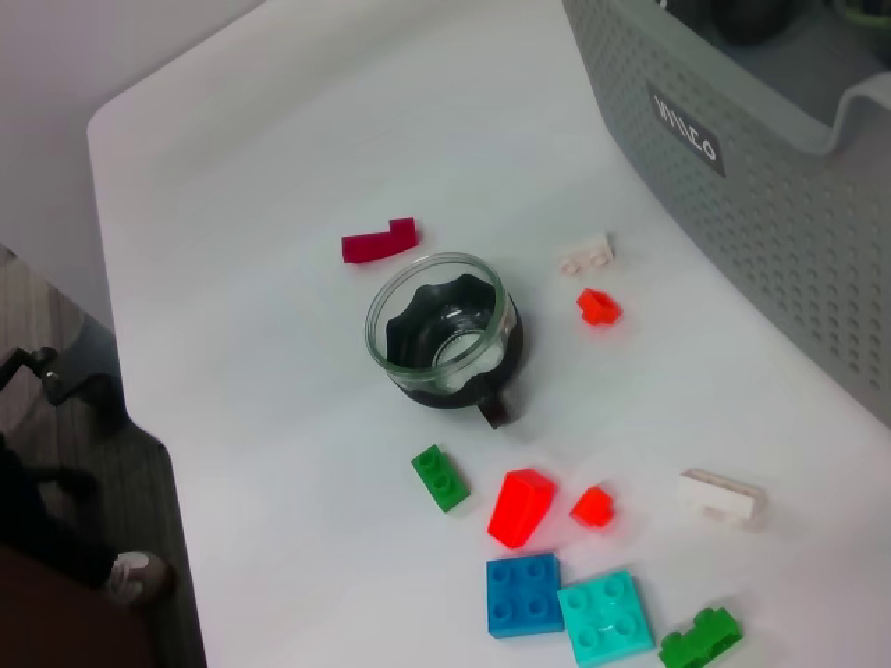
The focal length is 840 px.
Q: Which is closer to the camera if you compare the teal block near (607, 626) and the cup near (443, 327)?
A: The teal block is in front.
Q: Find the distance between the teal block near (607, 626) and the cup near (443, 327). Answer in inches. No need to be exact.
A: About 7 inches apart.
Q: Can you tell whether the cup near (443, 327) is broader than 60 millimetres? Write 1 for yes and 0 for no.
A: 1
